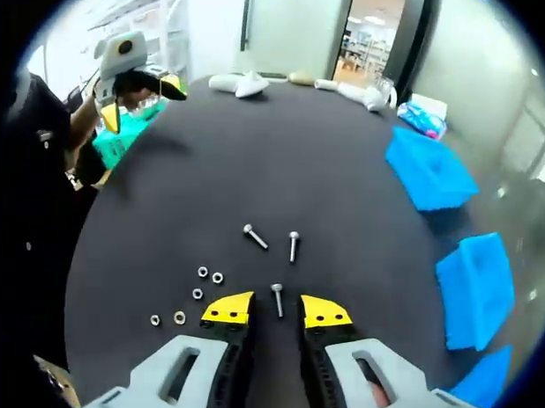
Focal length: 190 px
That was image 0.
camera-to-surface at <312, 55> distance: 1119 mm
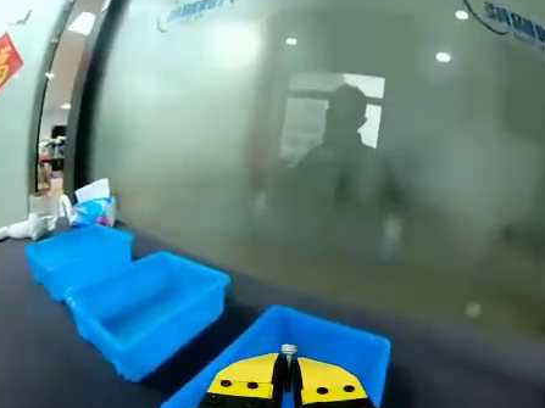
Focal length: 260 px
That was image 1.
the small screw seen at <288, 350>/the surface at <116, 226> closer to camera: The small screw seen at <288, 350>
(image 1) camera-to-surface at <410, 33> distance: 283 mm
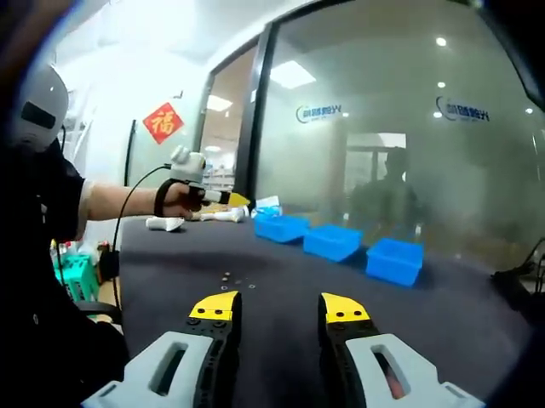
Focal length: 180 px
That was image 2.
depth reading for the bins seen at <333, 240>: 395 mm
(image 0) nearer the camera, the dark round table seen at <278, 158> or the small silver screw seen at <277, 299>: The small silver screw
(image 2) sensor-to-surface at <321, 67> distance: 681 mm
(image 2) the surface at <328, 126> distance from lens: 700 mm
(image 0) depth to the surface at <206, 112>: 280 mm
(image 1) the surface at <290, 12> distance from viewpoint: 356 mm
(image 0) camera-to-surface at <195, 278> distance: 128 mm
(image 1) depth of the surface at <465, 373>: 190 mm
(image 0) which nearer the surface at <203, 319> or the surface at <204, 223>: The surface at <203, 319>
